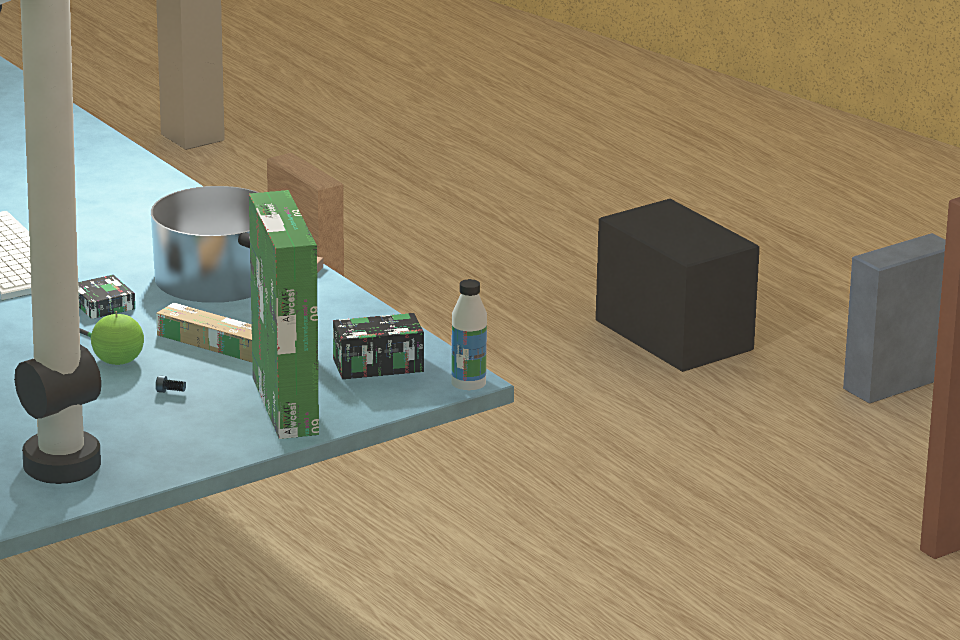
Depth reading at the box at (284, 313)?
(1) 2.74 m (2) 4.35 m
2
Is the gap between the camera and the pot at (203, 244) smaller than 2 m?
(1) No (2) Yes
1
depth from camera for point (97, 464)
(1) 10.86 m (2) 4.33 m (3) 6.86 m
2
